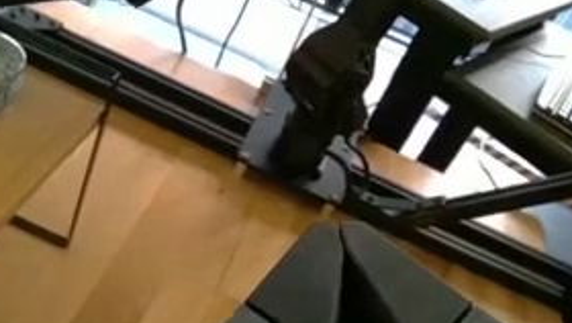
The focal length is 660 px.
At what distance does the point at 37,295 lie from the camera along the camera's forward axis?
511 millimetres

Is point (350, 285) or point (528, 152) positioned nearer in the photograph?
point (350, 285)

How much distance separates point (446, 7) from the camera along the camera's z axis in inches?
39.32

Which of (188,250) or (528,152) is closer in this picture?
(188,250)

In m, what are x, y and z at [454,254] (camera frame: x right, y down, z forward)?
(0.190, 0.104, 0.754)

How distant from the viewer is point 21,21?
75.5cm

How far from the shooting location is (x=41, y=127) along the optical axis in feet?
1.432

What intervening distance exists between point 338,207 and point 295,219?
64 mm

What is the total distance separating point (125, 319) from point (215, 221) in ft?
0.511

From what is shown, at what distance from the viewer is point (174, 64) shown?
0.837 metres

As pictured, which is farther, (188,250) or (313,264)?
(188,250)

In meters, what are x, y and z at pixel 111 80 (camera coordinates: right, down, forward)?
(-0.199, -0.092, 0.747)

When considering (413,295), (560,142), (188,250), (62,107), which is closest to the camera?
(413,295)

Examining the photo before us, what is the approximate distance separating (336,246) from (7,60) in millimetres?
380

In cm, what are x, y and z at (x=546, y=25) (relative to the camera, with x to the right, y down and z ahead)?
(55.4, -29.0, 140.6)

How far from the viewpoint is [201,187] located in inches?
27.09

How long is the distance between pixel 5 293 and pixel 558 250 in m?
0.666

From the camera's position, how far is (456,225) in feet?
2.568

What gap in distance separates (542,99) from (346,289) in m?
1.034

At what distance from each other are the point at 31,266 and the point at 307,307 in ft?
1.652

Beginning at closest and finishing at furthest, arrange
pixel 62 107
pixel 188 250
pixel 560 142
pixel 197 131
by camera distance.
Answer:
pixel 62 107
pixel 188 250
pixel 197 131
pixel 560 142

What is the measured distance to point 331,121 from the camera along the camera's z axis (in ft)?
2.278

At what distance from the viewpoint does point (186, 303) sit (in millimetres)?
564
